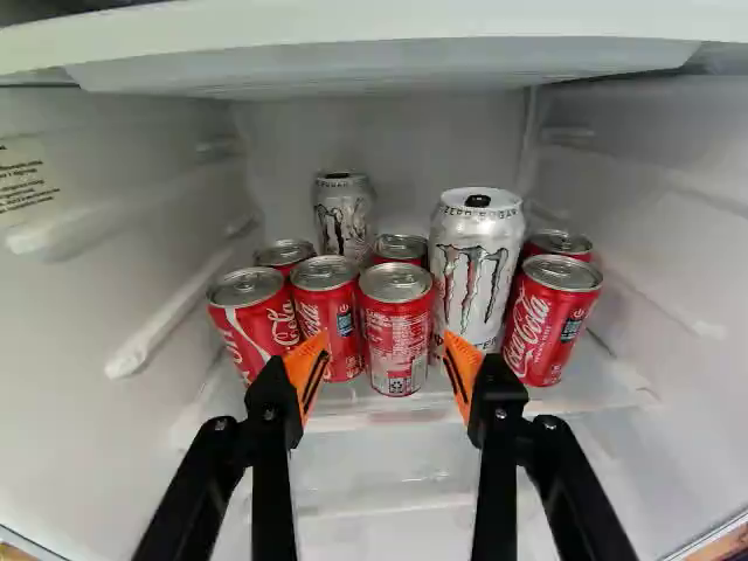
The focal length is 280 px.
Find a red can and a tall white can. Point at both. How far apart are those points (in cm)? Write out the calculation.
Red can: at (396, 331), depth ≈ 19.2 cm
Tall white can: at (476, 270), depth ≈ 20.6 cm
Offset across the image ≈ 7.3 cm
Depth offset = 20.6 - 19.2 = 1.4 cm
Straight-line distance = √(offset across the image² + depth offset²) = √(7.3² + 1.4²) = 7.4 cm
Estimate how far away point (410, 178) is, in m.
0.40
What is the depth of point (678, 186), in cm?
19.8
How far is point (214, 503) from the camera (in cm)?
10.1
